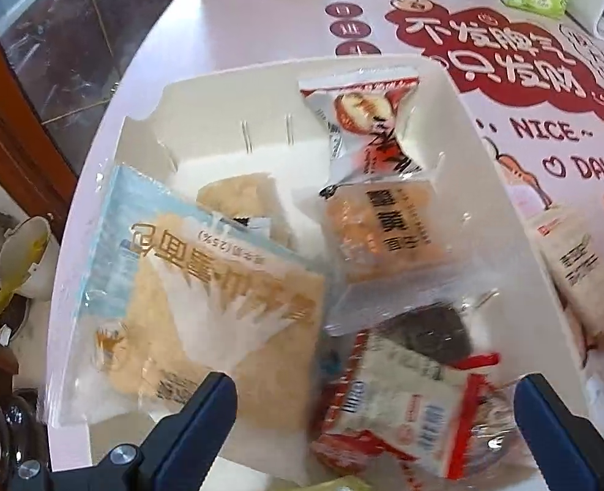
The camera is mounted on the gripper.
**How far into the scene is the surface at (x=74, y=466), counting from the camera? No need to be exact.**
0.21 m

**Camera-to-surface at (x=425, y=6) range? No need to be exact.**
0.49 m

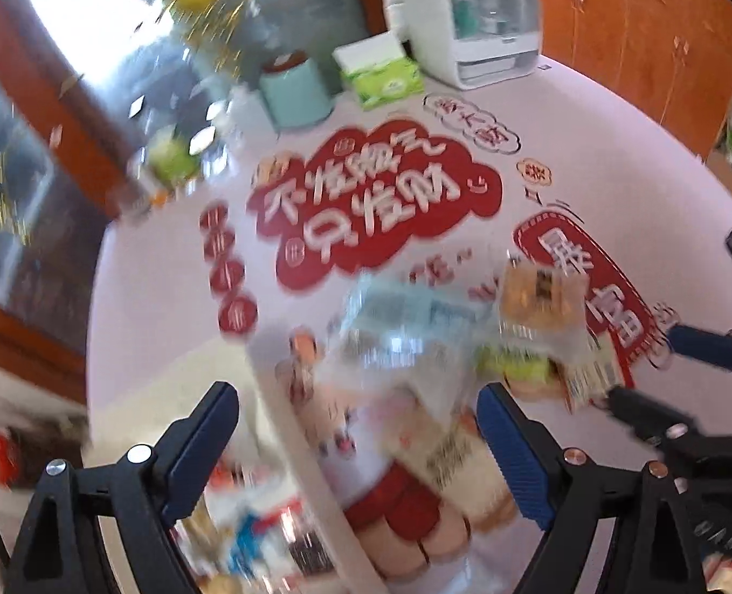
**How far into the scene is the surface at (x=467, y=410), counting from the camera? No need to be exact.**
0.28 m

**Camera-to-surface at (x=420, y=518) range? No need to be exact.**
0.24 m

